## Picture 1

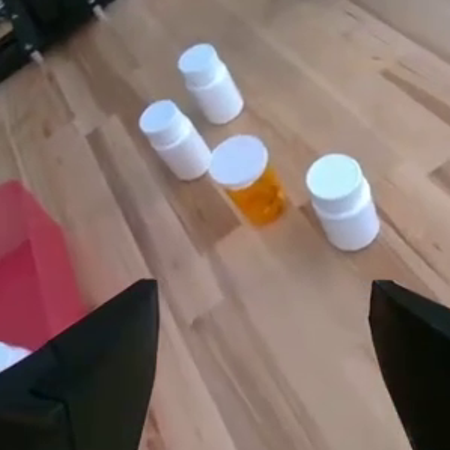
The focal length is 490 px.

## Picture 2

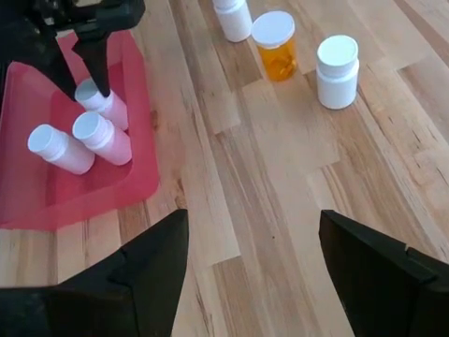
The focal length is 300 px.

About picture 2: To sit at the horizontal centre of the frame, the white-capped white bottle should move left.
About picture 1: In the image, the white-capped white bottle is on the right.
